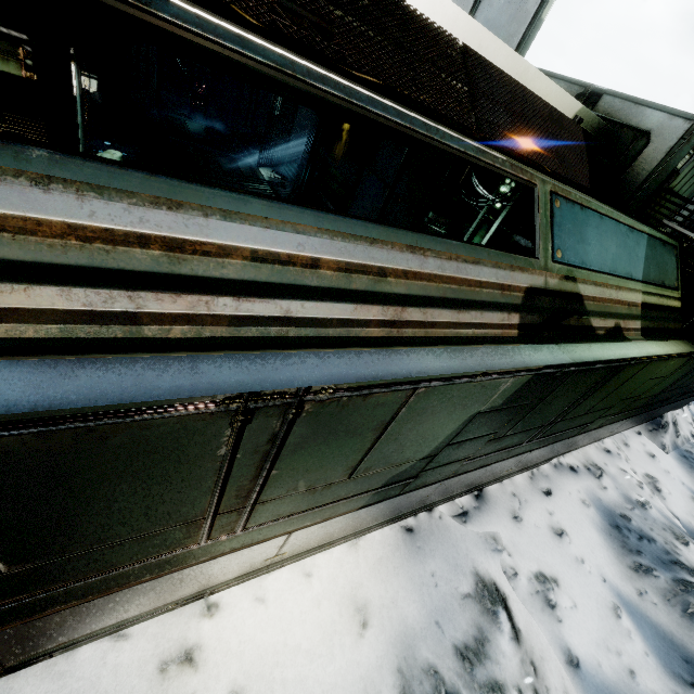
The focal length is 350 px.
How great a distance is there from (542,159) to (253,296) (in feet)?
13.7

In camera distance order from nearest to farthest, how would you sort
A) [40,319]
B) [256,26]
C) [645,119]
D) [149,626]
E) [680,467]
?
[40,319], [256,26], [149,626], [645,119], [680,467]

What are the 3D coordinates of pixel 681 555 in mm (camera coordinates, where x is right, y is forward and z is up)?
(5464, 5668, -3410)

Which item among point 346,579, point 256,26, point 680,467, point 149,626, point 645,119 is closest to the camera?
point 256,26

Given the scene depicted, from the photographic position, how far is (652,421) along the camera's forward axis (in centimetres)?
897

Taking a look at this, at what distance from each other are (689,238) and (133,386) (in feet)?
22.1

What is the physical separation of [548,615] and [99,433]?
5.58 meters

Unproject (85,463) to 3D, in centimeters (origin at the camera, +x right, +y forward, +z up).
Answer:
(-90, 120, -40)

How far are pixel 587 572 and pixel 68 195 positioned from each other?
7000 mm

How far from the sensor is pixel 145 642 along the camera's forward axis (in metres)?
2.78

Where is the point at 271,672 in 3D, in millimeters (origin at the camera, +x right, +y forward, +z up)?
(-639, 2943, -2764)

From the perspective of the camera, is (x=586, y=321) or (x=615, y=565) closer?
(x=586, y=321)

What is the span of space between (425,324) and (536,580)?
178 inches

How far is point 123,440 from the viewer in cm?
119

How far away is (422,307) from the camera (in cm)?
205

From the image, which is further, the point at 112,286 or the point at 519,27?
the point at 519,27

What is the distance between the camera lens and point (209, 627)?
299cm

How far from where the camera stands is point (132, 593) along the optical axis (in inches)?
89.7

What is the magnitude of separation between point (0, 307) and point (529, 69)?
558 centimetres

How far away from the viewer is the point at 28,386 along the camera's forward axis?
1.00 m

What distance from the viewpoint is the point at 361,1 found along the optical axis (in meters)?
2.73

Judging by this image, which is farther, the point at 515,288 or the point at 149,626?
the point at 149,626

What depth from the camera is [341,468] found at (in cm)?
224
